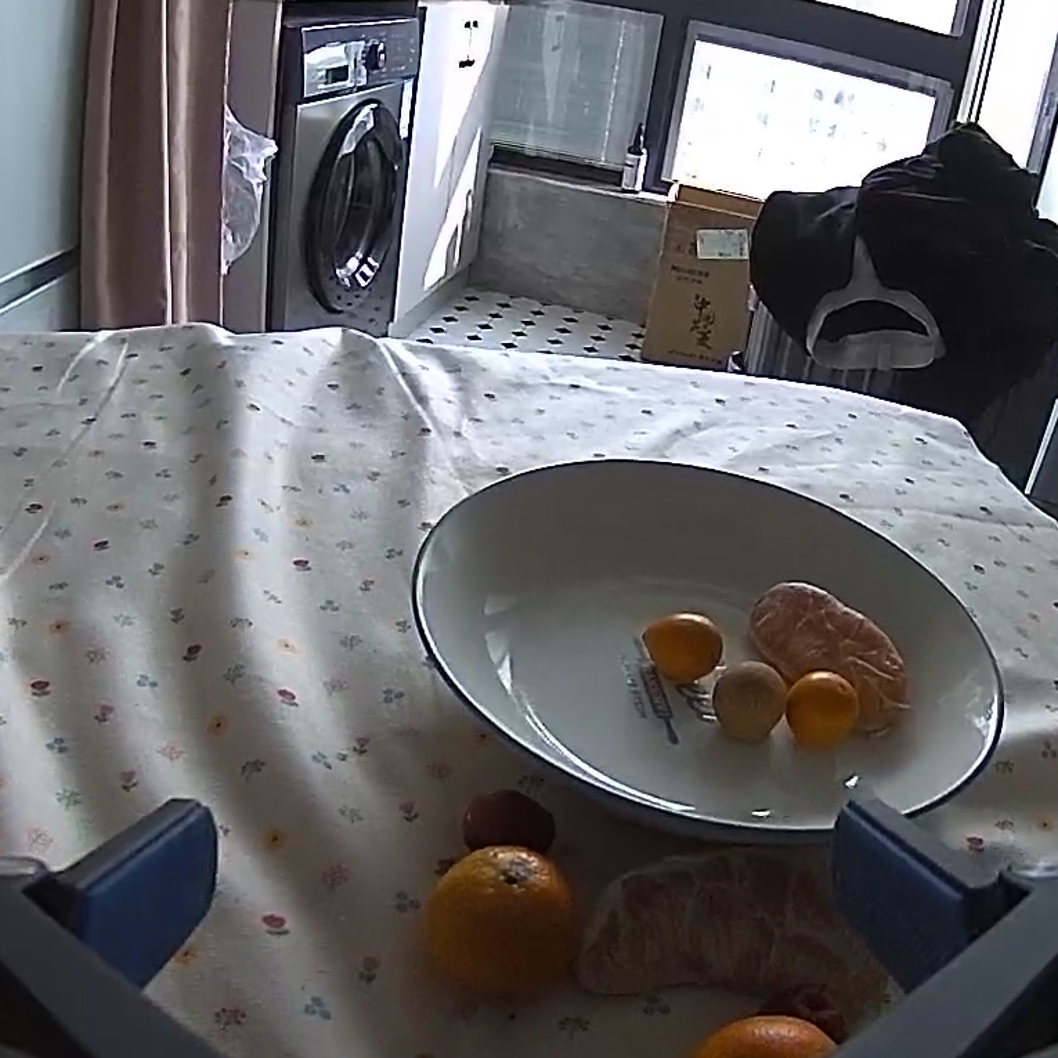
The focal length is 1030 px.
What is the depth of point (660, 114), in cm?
272.9
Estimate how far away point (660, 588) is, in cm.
40.6
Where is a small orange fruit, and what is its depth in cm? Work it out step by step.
Pixel: (497, 913)
Edge pixels: (423, 922), (577, 922)
Apparent size = 577 - 423 = 154 px
Real size: about 3.8 cm
Distance = focal length * real size / apparent size = 1030 * 3.8 / 154 = 25.4 cm
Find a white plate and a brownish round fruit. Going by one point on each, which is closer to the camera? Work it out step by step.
White plate: pixel (542, 576), depth: about 38.8 cm
Brownish round fruit: pixel (497, 819), depth: about 27.8 cm
Depths: 27.8 < 38.8
Closer to the camera: brownish round fruit
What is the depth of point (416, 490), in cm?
45.5
